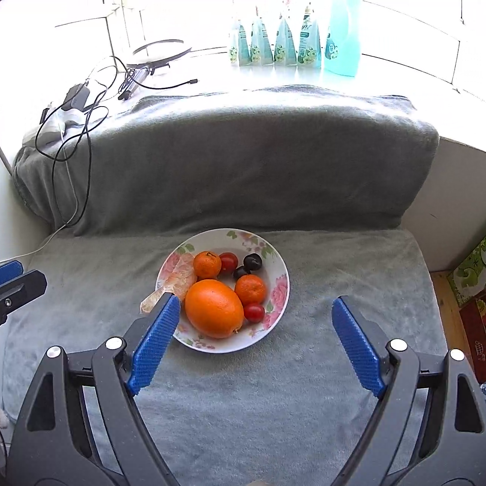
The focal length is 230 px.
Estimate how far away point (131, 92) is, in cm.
38.6
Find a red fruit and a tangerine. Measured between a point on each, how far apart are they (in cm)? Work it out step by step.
Red fruit: pixel (253, 311), depth ≈ 25.8 cm
Tangerine: pixel (251, 291), depth ≈ 27.4 cm
Offset in the image plane ≈ 2.1 cm
Depth offset = 27.4 - 25.8 = 1.6 cm
Distance = √(offset in the image plane² + depth offset²) = √(2.1² + 1.6²) = 2.6 cm
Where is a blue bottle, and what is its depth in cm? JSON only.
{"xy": [349, 60], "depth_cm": 39.1}
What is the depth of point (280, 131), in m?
0.26
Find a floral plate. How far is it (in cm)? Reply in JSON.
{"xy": [239, 242], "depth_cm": 33.4}
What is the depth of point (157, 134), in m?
0.27
